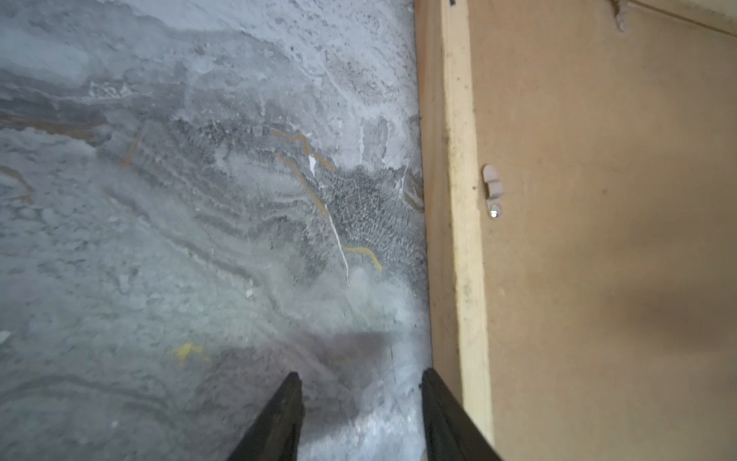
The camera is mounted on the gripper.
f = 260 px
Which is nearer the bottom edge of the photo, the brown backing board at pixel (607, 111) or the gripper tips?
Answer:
The gripper tips
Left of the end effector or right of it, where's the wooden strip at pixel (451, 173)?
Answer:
right
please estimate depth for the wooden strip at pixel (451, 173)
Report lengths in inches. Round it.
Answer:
4
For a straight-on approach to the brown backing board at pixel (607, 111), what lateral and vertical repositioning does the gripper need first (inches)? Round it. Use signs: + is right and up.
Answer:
6, 3
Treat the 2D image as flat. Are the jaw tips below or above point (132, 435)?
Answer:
Above
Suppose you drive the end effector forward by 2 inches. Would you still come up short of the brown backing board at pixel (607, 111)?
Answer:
Yes
